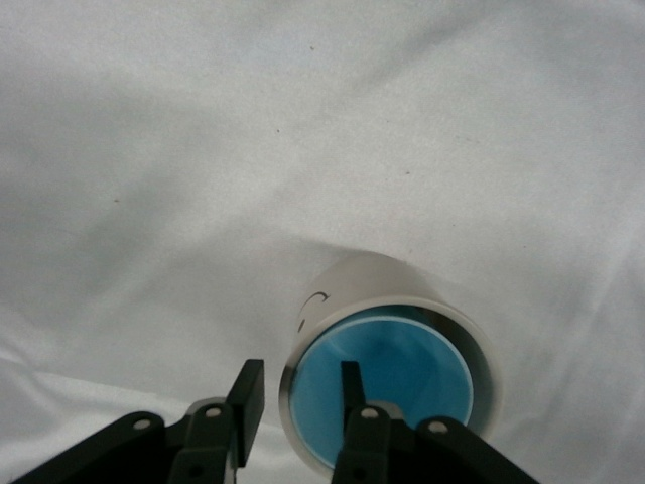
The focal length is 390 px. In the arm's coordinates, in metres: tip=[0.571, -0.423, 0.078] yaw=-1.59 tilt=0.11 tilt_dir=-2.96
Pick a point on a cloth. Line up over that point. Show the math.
Cloth: pixel (203, 151)
Spot straight below the gripper: (301, 394)
Gap right in the picture ≈ -0.055 m
Gap up in the picture ≈ 0.103 m
Picture right, in the arm's axes = (cos(yaw), sin(yaw)) = (cos(-1.59), sin(-1.59)) = (-0.019, -1.000)
Picture up, in the arm's axes = (-sin(yaw), cos(yaw)) = (1.000, -0.019)
Move = gap right × picture right + gap up × picture up = -0.055 × (-0.019, -1.000) + 0.103 × (1.000, -0.019) = (0.104, 0.053) m
New position = tip + move = (0.571, -0.423) + (0.104, 0.053) = (0.675, -0.370) m
Length of the move = √(0.104² + 0.053²) = 0.117 m
Lined up before the move (within 0.02 m)? 0.117 ≥ 0.02, so no
